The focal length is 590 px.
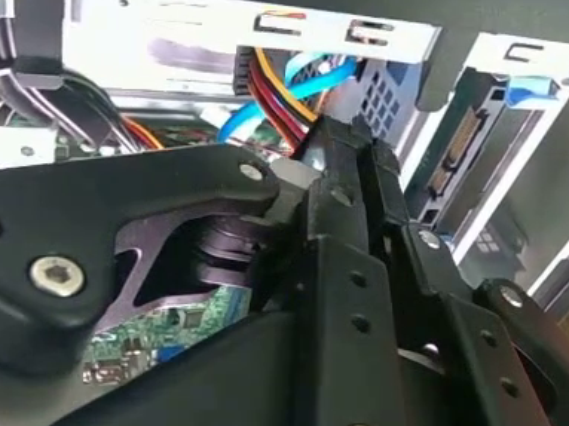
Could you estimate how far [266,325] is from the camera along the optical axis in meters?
0.087

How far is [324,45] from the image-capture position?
13.5 centimetres

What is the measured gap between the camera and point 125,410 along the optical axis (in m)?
0.067

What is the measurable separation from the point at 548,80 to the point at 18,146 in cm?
15.0

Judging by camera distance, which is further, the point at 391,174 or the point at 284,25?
the point at 391,174

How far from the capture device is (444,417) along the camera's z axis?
0.283 ft

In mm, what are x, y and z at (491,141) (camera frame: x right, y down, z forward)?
(71, -25, 199)

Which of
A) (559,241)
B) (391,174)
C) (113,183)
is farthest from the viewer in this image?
(559,241)

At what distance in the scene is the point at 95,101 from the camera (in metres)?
0.241

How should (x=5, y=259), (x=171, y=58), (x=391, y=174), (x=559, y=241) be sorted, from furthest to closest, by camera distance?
(x=171, y=58) > (x=559, y=241) > (x=391, y=174) > (x=5, y=259)

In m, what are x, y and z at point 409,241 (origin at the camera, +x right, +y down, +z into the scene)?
(0.027, 0.006, 0.128)

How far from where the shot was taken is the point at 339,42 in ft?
0.443

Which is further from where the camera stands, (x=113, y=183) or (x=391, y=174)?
(x=391, y=174)

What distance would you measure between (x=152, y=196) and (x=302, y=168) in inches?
1.79

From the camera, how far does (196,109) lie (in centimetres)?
33.8

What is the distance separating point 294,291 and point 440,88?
0.083 meters

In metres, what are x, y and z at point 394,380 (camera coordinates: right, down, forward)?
(0.015, 0.022, 0.078)

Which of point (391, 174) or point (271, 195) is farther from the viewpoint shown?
point (391, 174)

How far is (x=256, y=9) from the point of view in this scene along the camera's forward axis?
12.3 centimetres

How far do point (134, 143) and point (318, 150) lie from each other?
0.451 feet

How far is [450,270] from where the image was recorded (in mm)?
124

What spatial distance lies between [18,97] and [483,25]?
0.125 metres

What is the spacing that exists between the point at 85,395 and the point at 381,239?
0.078 metres
